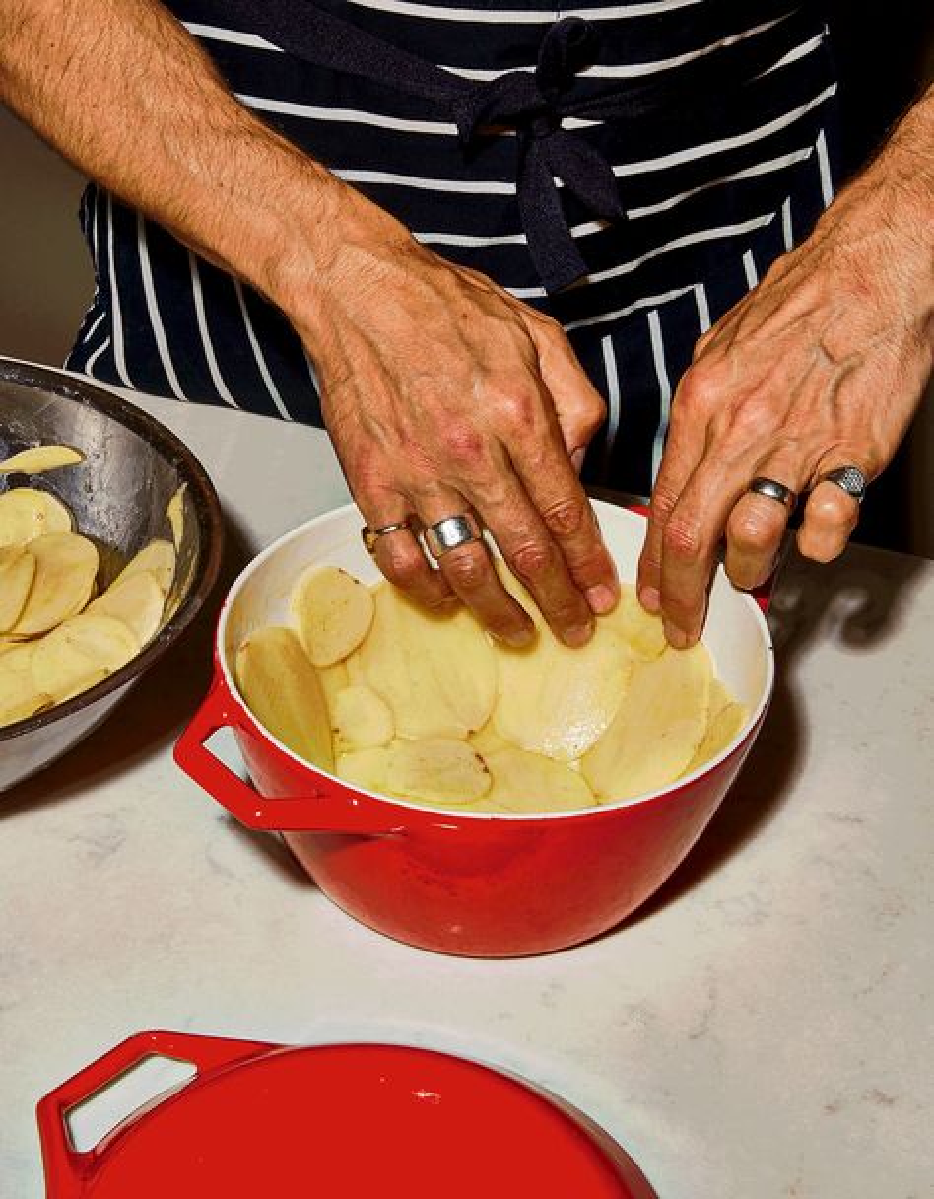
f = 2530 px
### is the sliced potato at (653, 726) more distant from the lens than the apron tie knot
Answer in JSON.
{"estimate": false}

### distance from camera to the red dutch oven at (454, 846)? Use metres. No need to be exact. Answer in JSON.
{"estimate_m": 0.90}

### Can you tell how far point (245, 1014) is from the camera? Use metres. No need to be exact. Answer in JSON.
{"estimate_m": 0.95}

### Can you estimate how far point (245, 1014) is from the red dutch oven at (454, 846)? Use metres. No need to be exact. Answer in JSON.
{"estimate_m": 0.11}

### What is the depth value of point (22, 655)? Use metres. No need to be exact. Answer in JSON.
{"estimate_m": 1.04}

### Can you estimate how far the sliced potato at (653, 726) is from the apron tie knot at (546, 146)? Use metres. No need to be exact. Answer in JSON.
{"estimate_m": 0.33}

### Need depth of point (881, 639) from the camera. Use metres. No need to be exact. Answer in JSON.
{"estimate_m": 1.14}

### distance camera point (178, 164)
Use metres. No need to be exact. Answer in JSON.
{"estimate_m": 1.06}

